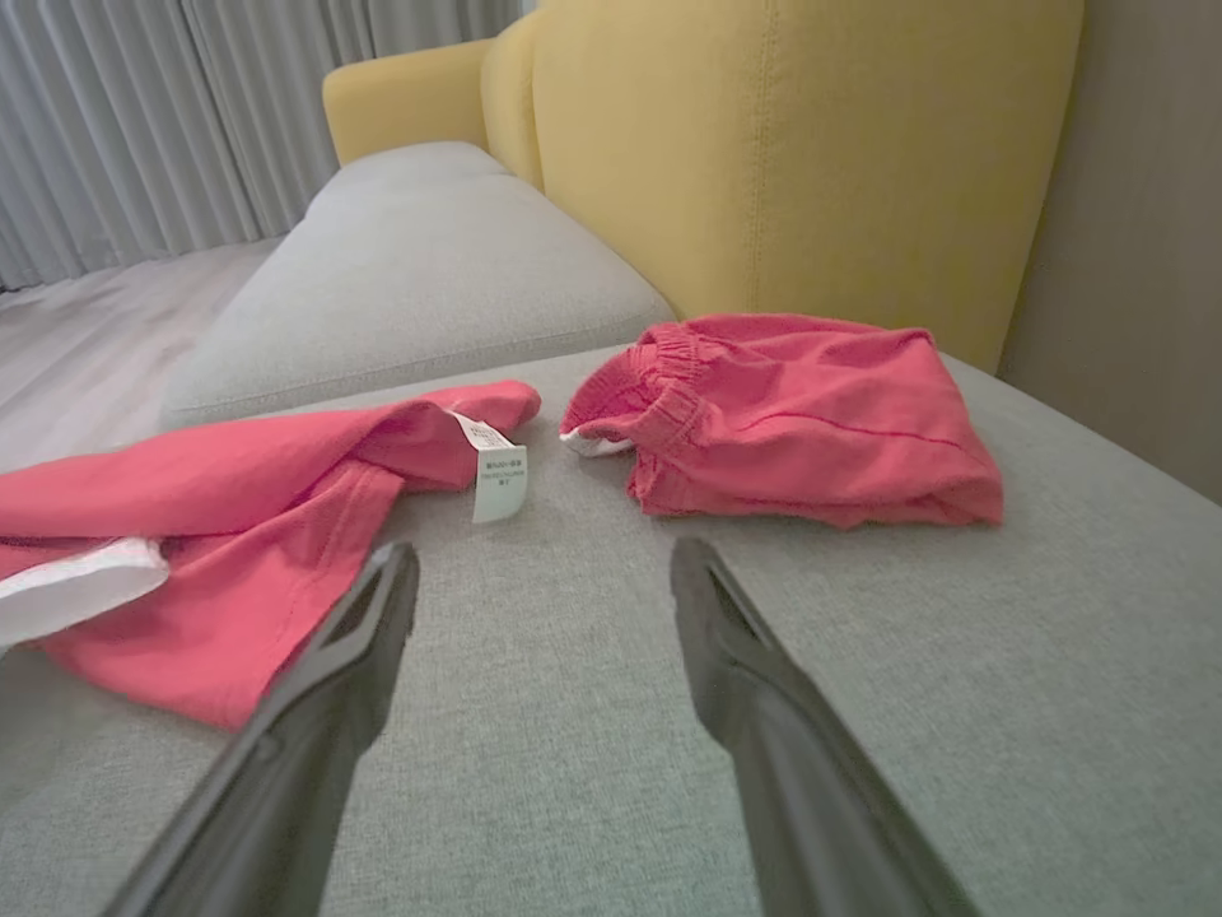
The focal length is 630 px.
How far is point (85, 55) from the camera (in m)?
2.899
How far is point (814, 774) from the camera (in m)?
0.066
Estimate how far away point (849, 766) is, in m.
0.066
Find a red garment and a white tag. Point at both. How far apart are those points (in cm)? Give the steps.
Red garment: at (792, 415), depth ≈ 24.7 cm
White tag: at (503, 460), depth ≈ 27.0 cm
Gap across the image ≈ 11.6 cm
Depth gap = 27.0 - 24.7 = 2.3 cm
Total distance = √(gap across the image² + depth gap²) = √(11.6² + 2.3²) = 11.8 cm
